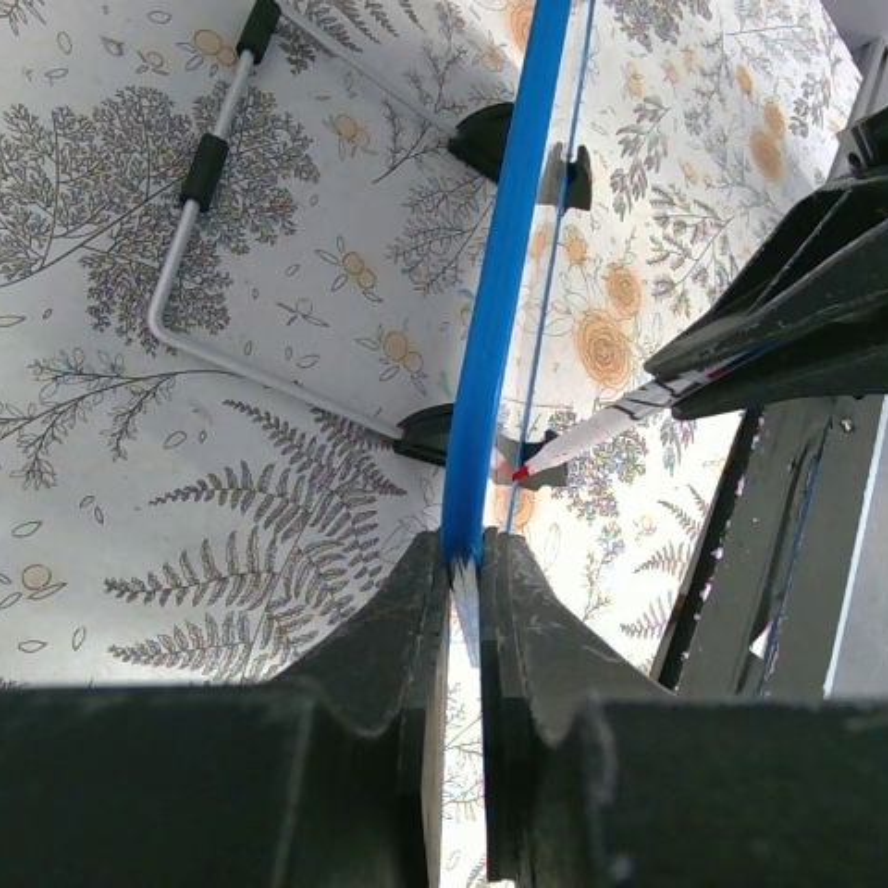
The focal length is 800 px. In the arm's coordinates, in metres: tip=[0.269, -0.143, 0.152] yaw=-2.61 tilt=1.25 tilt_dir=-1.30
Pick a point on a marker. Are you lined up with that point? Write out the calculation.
Marker: pixel (659, 393)
Going straight down, the gripper lands at: (210, 609)
Gap right in the picture: about 0.102 m
Gap up in the picture: about 0.067 m
Picture right, in the arm's axes = (cos(yaw), sin(yaw)) = (cos(-2.61), sin(-2.61)) = (-0.862, -0.507)
Picture up, in the arm's axes = (-sin(yaw), cos(yaw)) = (0.507, -0.862)
Move = gap right * picture right + gap up * picture up = 0.102 * (-0.862, -0.507) + 0.067 * (0.507, -0.862) = (-0.054, -0.109) m
New position = tip + move = (0.269, -0.143) + (-0.054, -0.109) = (0.215, -0.252) m
Distance to move = sqrt((-0.054)^2 + (-0.109)^2) = 0.122 m
Lined up (within 0.02 m)? 0.122 >= 0.02, so no
